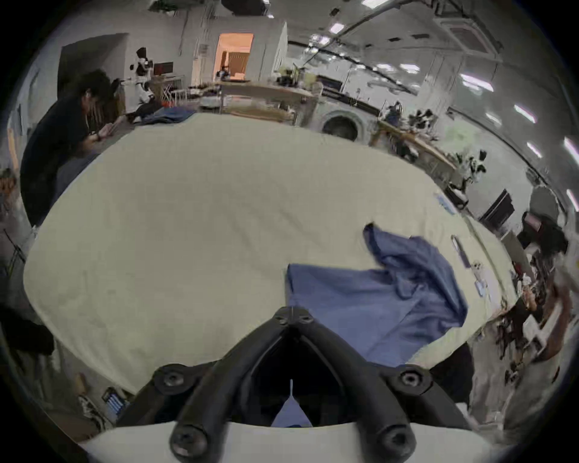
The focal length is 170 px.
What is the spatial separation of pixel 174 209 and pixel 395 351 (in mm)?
518

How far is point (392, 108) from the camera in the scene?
4.559 meters

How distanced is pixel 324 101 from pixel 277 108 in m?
0.797

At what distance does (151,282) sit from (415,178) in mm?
1266

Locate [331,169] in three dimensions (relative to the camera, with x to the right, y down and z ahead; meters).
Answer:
(0.153, -0.230, 0.592)

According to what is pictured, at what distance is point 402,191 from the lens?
65.5 cm

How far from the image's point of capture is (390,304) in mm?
292

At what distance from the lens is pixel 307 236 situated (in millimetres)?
352

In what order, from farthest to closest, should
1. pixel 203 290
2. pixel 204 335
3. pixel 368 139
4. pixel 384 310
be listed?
1. pixel 368 139
2. pixel 384 310
3. pixel 203 290
4. pixel 204 335

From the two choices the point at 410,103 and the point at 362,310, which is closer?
the point at 362,310

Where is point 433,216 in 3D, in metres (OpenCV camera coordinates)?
(0.653, -0.071, 0.603)

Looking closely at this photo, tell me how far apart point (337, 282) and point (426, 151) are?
83.05 inches

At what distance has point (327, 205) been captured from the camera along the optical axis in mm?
439

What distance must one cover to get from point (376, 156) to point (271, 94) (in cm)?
104.6

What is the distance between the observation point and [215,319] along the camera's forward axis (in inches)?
8.32

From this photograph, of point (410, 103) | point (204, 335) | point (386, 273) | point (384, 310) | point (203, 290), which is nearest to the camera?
point (204, 335)

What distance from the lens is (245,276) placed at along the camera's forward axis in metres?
0.266

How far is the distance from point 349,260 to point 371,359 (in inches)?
7.90

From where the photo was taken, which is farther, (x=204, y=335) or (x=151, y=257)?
(x=151, y=257)

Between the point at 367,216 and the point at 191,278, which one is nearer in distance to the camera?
the point at 191,278

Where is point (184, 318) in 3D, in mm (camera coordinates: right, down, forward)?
(-152, 125, 197)

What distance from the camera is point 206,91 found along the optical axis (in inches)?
94.74

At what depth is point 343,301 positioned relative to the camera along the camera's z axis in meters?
0.279
